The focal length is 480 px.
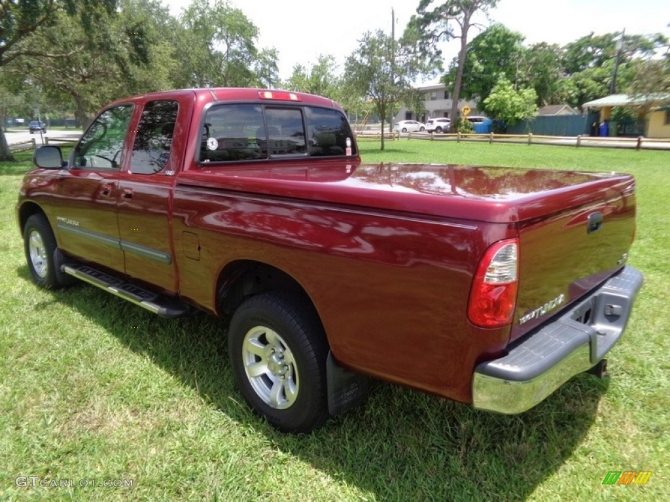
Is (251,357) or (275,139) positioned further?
(275,139)

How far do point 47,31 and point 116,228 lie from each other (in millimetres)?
19816

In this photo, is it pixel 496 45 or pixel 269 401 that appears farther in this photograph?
pixel 496 45

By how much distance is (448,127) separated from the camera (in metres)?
49.6

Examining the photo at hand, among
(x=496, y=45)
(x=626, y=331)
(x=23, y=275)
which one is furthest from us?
(x=496, y=45)

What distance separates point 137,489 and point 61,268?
107 inches

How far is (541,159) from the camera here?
1884 centimetres

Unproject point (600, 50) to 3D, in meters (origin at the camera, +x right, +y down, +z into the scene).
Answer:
(32.47, -24.48, 58.31)

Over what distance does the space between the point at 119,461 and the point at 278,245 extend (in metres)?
1.45

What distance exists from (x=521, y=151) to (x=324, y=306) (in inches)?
950

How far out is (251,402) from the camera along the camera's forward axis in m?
2.87

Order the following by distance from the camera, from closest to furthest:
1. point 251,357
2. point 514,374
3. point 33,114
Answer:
point 514,374 < point 251,357 < point 33,114

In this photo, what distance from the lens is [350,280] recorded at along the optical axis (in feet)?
7.02

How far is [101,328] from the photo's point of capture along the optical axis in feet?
13.2

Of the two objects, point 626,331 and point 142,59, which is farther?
point 142,59

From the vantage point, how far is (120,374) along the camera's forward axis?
11.0 ft

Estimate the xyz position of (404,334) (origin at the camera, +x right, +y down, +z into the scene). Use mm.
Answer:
(297, 356, 2037)

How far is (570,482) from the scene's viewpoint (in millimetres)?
2338

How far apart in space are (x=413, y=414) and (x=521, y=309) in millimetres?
1221

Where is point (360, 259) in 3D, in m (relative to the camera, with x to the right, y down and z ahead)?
(0.11, 0.04, 2.08)

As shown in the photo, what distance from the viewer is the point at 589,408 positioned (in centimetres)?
285

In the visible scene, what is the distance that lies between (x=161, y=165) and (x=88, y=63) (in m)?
21.1

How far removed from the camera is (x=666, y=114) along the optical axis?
113ft
